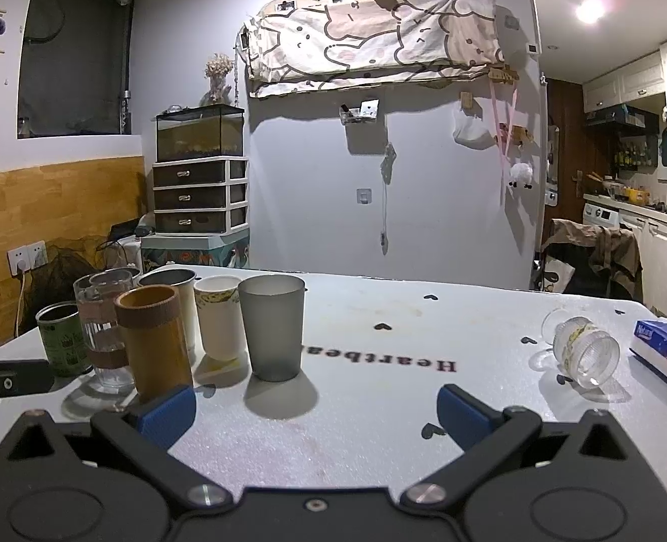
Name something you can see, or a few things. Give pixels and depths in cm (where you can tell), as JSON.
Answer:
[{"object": "white paper cup", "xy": [218, 317], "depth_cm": 42.4}, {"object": "clear stemmed glass cup", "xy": [583, 350]}]

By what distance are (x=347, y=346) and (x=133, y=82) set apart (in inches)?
66.07

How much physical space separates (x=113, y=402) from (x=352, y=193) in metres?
1.14

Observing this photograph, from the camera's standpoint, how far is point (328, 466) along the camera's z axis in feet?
0.93

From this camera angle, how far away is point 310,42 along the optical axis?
119.8 cm

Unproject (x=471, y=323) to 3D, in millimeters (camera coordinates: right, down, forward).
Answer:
(222, 82, 567)

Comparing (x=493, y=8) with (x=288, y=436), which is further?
(x=493, y=8)

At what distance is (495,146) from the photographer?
1.17 m

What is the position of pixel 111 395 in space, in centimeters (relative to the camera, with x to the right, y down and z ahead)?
(-25.7, 14.2, 36.0)

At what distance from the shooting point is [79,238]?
1179mm

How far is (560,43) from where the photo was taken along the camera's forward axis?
5.945 feet

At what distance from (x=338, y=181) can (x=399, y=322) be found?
0.89 m

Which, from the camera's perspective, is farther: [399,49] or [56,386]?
[399,49]

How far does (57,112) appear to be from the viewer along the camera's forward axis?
1059 millimetres

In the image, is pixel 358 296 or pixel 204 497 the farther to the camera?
pixel 358 296

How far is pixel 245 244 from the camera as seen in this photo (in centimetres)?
146.0

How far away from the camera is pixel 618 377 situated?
37.8 centimetres

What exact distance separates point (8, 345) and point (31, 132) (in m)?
0.98
